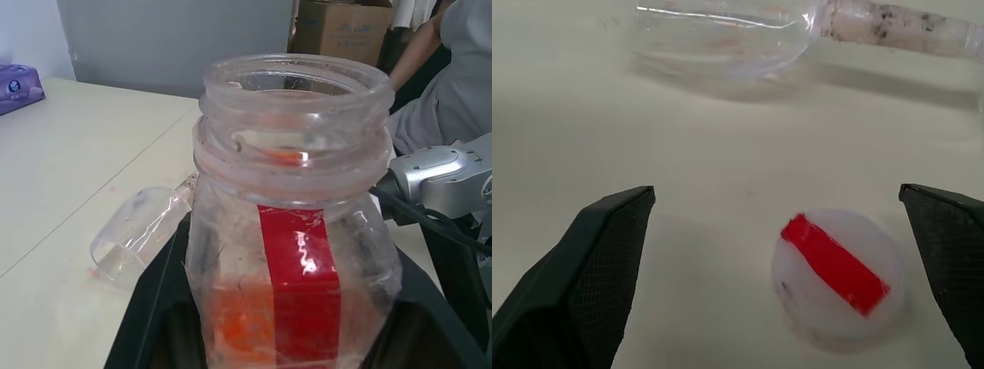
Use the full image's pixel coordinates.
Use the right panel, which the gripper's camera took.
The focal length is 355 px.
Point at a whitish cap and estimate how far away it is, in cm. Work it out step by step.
Location: (837, 277)
Endpoints: (833, 209), (843, 349)
Span in the image = sqrt((843 - 833)**2 + (349 - 209)**2) = 140 px
Real span ~ 4.0 cm
Depth = focal length * real span / span in the image = 355 * 4.0 / 140 = 10.1 cm
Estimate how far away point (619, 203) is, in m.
0.08
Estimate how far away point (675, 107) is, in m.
0.16
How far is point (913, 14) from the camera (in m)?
0.16
